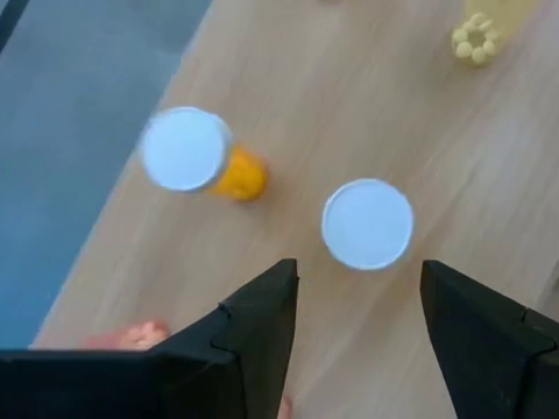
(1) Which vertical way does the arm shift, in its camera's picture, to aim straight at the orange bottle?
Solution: up
